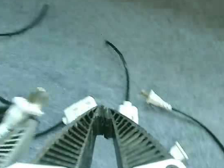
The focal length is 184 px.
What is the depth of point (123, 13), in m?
0.36
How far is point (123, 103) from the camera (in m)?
0.31
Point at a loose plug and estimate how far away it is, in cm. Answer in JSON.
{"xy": [155, 99], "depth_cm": 30.6}
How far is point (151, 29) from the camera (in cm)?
35.2
